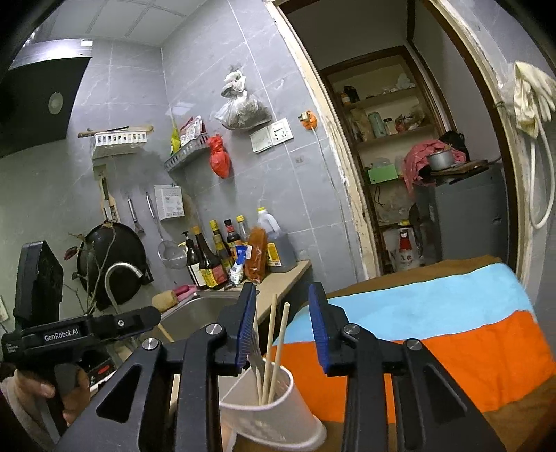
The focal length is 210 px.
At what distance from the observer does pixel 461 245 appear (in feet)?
2.663

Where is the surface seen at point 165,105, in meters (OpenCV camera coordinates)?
(-0.654, -0.736, 0.932)

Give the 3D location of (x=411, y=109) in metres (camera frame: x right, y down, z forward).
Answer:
(1.220, -1.151, 1.441)

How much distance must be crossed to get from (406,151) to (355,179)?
1392 mm

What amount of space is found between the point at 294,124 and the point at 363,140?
4.223 ft

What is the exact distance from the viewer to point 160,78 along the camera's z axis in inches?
35.02

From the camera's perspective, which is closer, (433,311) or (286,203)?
(433,311)

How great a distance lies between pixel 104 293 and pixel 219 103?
90.5cm

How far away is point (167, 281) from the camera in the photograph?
2.756ft

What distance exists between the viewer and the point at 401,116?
1.506 meters

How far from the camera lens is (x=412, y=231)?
1479 mm

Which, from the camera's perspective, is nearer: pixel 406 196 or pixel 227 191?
pixel 227 191

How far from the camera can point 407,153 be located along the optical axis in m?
1.599

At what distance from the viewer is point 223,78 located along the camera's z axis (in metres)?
0.758

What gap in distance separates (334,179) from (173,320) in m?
0.791

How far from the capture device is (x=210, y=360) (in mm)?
63

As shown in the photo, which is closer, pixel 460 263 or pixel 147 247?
pixel 460 263

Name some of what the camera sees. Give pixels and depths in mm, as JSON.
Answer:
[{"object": "holder", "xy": [275, 410], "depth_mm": 134}]
